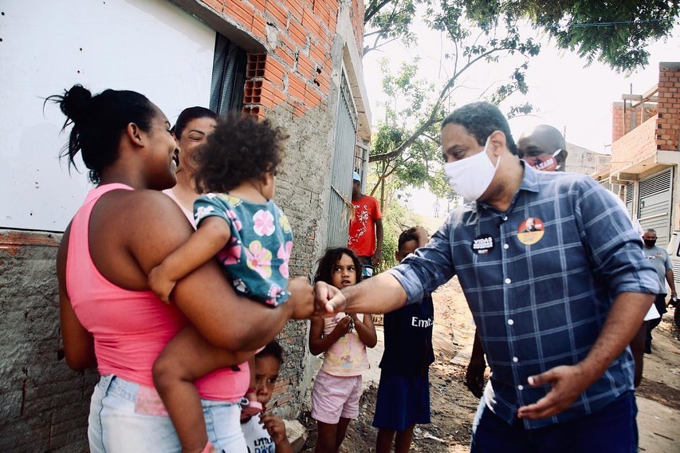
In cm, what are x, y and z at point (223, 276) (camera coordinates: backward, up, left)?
(-127, -15, 34)

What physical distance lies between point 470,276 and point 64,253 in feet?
5.26

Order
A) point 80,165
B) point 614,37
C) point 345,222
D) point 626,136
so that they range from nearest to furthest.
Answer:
1. point 80,165
2. point 345,222
3. point 614,37
4. point 626,136

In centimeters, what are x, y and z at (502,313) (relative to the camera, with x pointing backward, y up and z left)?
(-182, -36, -68)

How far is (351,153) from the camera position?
20.7ft

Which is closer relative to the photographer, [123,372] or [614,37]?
[123,372]

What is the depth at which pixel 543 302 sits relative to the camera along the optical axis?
172cm

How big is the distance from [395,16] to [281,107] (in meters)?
10.4

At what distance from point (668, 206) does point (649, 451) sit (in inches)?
415

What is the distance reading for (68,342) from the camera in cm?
152

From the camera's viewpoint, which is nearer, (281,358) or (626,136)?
(281,358)

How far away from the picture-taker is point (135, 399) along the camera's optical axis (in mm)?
1262

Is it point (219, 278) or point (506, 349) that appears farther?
point (506, 349)

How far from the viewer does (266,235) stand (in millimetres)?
1403

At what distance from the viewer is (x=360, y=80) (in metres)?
6.25

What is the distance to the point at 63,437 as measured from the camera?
2.05 metres

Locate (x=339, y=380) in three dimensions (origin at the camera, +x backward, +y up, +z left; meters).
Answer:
(-3.12, -1.11, 0.01)

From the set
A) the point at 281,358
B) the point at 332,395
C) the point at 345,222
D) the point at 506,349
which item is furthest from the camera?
the point at 345,222

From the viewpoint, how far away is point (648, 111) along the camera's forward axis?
1523 cm

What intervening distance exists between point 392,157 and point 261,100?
31.4ft

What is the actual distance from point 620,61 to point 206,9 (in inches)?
366

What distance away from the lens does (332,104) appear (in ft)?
13.5

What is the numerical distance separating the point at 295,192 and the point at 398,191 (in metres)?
13.0
